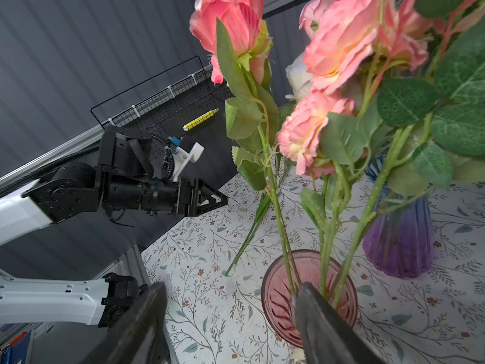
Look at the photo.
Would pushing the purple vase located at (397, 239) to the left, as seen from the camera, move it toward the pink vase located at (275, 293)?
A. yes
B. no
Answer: A
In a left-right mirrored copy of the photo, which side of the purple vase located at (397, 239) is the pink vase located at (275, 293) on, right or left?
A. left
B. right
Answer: B
